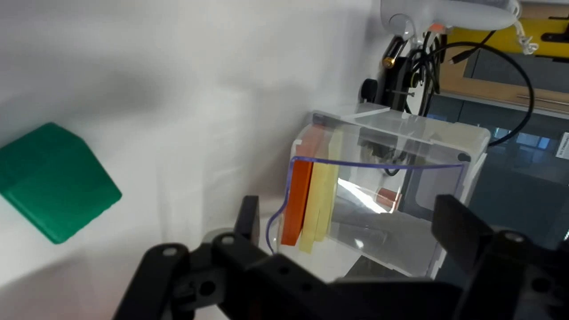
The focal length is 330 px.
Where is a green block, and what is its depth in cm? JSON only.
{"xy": [58, 187], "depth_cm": 12.1}
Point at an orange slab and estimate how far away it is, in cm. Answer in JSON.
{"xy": [298, 200], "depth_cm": 23.5}
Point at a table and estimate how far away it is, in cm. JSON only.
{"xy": [187, 88], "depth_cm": 18.4}
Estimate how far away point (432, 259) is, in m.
0.264
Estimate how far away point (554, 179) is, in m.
2.928
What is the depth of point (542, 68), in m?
2.790
